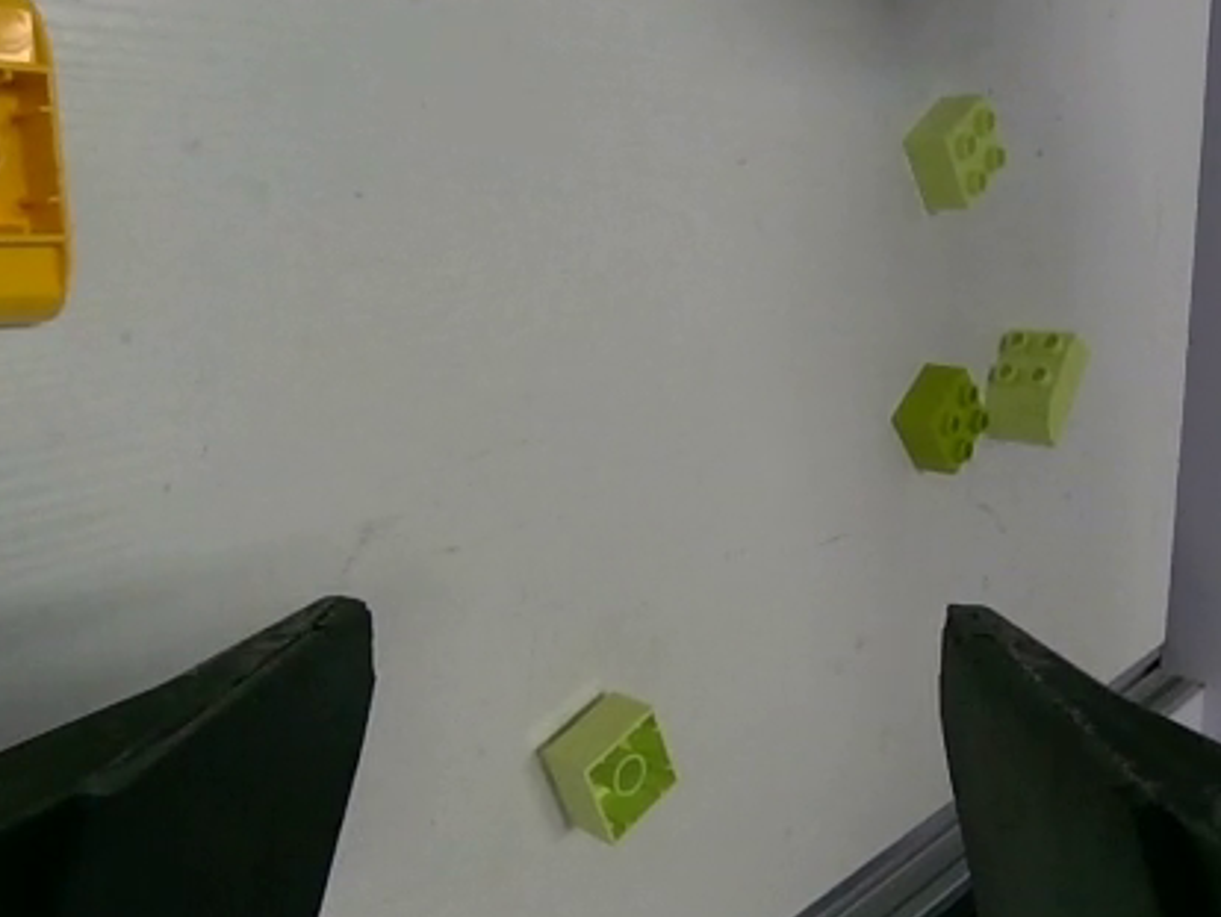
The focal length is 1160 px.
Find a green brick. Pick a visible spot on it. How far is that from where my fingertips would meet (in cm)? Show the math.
Where the fingertips would meet: at (649, 628), depth ≈ 14.9 cm
Green brick: at (606, 765), depth ≈ 35.2 cm
Ahead = object depth - fingertip depth = 35.2 - 14.9 = 20.3 cm
Right of the fingertips ≈ -2.1 cm
Down from the fingertips ≈ 6.4 cm
Distance = sqrt(ahead^2 + right^2 + down^2) = sqrt(20.3^2 + (-2.1)^2 + 6.4^2) = 21.4 cm
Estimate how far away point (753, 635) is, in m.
0.423
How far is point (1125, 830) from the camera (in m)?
0.083
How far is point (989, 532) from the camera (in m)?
0.541
